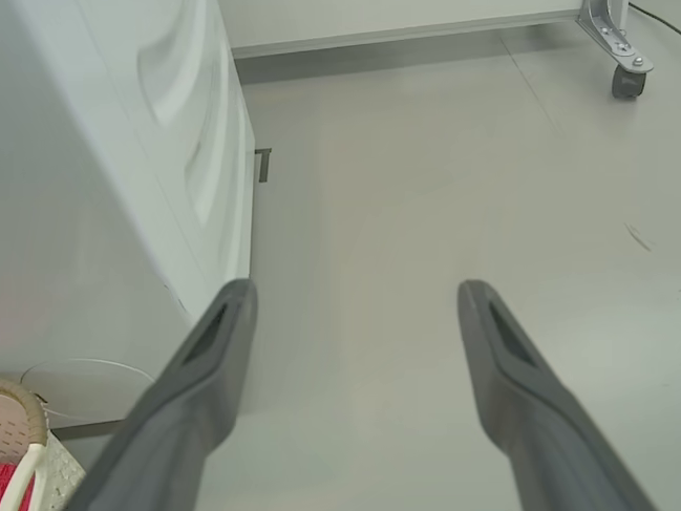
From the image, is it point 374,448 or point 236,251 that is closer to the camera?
point 374,448

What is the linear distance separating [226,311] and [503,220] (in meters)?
0.594

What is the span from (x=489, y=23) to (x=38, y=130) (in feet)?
2.616

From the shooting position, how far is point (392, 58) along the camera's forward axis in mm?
989

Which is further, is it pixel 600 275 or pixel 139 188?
pixel 600 275

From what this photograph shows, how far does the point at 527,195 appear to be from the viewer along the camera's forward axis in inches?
26.37

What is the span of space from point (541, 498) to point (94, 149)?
0.269m

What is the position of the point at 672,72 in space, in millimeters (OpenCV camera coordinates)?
(538, -297, 840)

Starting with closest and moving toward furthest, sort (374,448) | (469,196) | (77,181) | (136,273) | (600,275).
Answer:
(77,181) < (136,273) < (374,448) < (600,275) < (469,196)

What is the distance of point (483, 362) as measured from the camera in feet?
0.312

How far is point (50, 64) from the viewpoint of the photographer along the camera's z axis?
0.235 meters

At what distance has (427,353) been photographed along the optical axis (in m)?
0.519

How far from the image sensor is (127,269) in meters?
0.327

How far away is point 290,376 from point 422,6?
637 millimetres

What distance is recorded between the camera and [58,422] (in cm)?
44.5

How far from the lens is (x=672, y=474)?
0.406 meters

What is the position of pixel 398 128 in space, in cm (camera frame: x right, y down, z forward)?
(8.9, -20.0, 81.6)
